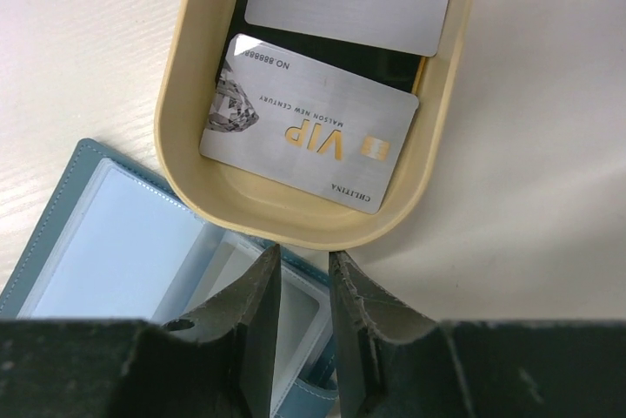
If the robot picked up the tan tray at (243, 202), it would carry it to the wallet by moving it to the left in the frame.
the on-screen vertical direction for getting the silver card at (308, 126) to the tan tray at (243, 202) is down
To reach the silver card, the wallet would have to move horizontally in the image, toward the right.
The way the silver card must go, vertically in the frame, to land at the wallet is down.
